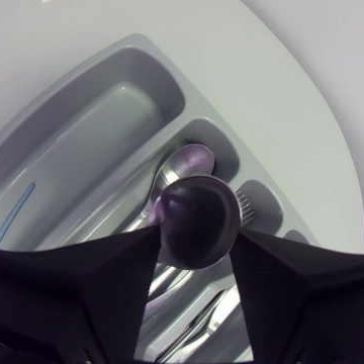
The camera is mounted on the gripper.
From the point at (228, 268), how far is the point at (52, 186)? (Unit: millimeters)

175 millimeters

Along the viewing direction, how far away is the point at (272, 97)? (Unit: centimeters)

27.7 centimeters

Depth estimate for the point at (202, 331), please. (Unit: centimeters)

20.8 centimeters

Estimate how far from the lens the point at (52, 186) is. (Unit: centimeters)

18.5 centimeters

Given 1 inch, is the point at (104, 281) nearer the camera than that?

No

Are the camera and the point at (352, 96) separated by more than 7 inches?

Yes

